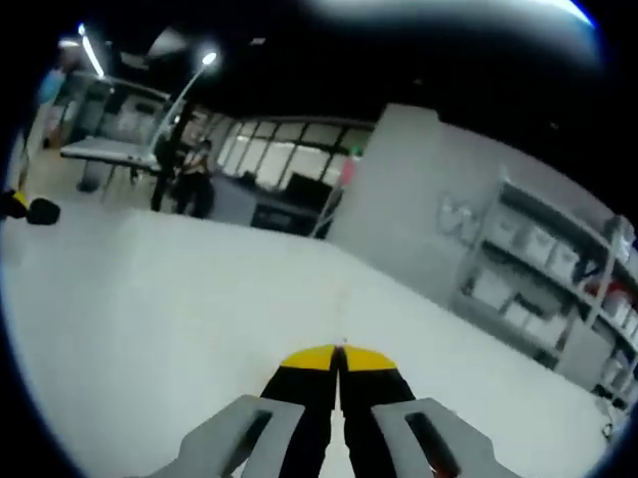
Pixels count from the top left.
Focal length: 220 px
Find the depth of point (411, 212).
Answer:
About 96.5in.
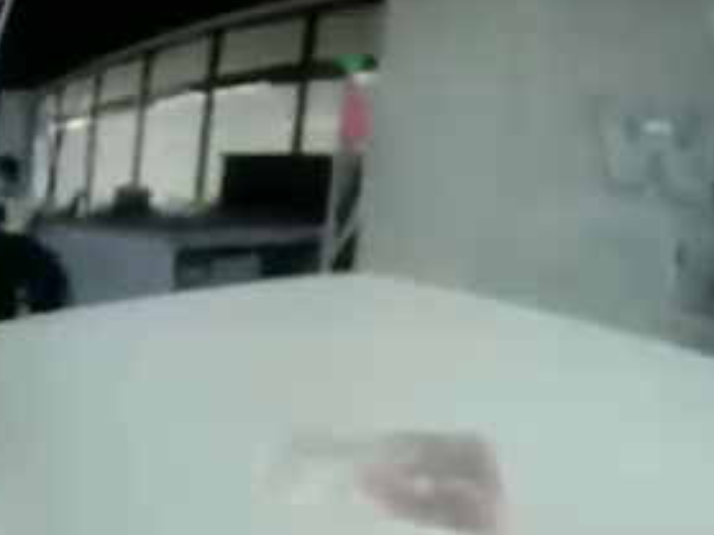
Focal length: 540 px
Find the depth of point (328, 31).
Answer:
About 150.8in.
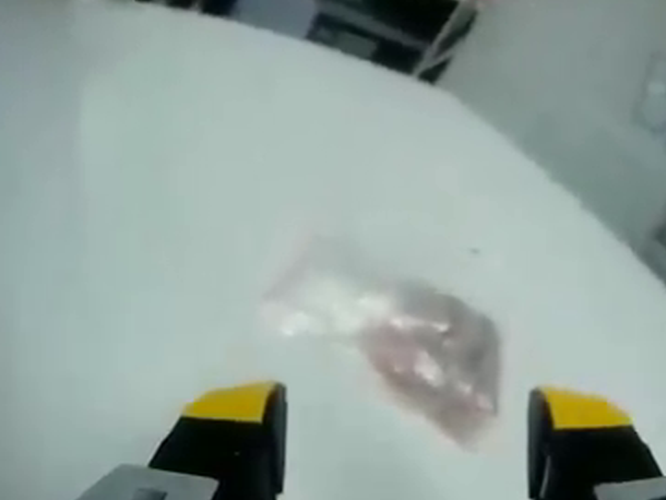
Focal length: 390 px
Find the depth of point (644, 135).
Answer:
About 69.1in.
